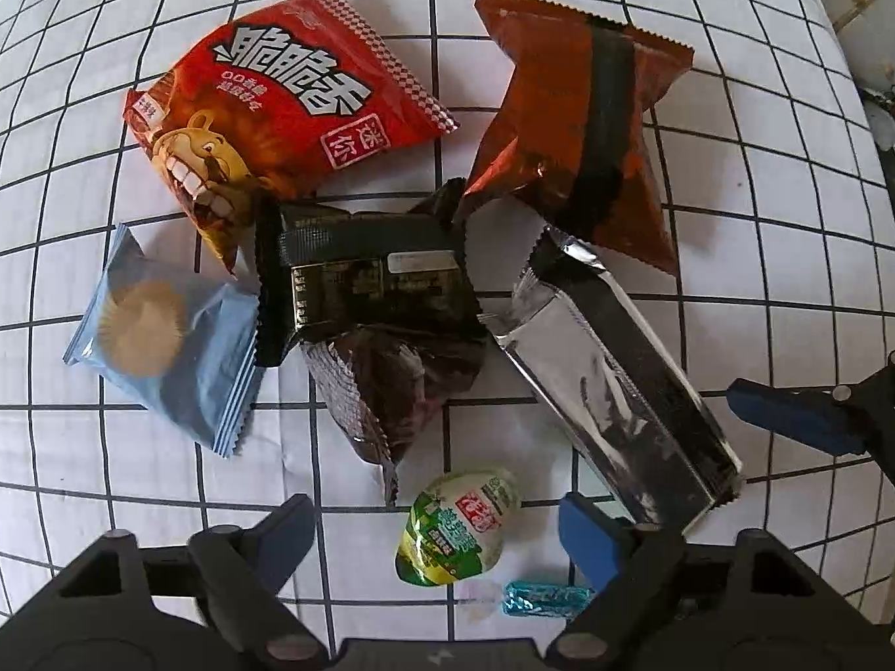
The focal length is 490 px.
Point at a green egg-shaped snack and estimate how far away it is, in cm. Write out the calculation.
Position in the image: (459, 528)
Edge pixels: (440, 586), (476, 471)
Size in pixels = sqrt((476 - 440)^2 + (586 - 471)^2) = 121 px
Actual size ≈ 4.1 cm
Depth = focal length * actual size / size in pixels = 490 * 4.1 / 121 = 16.6 cm
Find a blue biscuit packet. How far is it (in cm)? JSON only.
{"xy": [167, 341], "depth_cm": 15.6}
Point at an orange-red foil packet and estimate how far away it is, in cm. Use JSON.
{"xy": [582, 138], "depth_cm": 13.2}
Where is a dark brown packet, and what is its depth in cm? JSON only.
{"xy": [391, 394], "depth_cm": 13.6}
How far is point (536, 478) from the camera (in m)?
0.176
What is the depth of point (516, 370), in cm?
17.5
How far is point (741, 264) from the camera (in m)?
0.178
